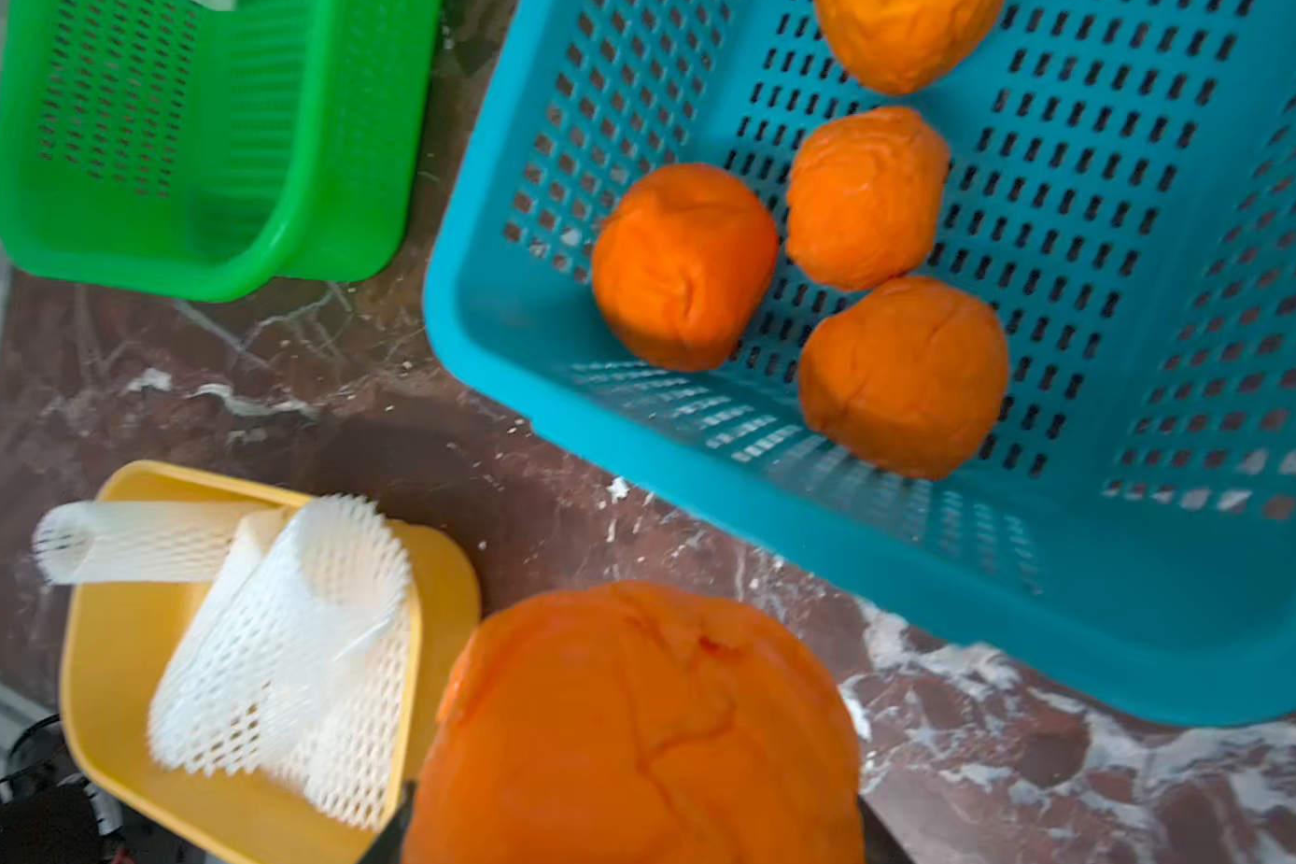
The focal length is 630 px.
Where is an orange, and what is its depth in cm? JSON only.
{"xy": [633, 862], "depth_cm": 6.3}
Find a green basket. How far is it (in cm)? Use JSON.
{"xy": [204, 150], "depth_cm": 43.4}
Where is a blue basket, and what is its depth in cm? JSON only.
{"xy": [1243, 122], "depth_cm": 22.0}
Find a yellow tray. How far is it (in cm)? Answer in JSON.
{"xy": [247, 819], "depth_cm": 31.1}
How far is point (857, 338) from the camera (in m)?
0.21
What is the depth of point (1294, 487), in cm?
14.5
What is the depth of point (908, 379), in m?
0.20
